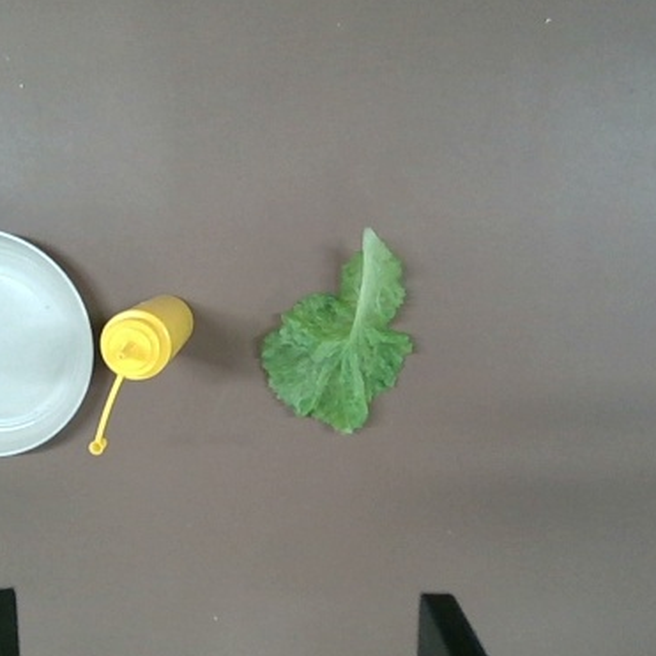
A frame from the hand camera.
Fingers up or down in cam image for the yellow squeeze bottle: Up.
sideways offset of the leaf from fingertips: 7cm right.
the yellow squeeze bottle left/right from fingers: 7cm left.
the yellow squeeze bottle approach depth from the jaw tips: 29cm.
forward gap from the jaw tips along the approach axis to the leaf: 42cm.
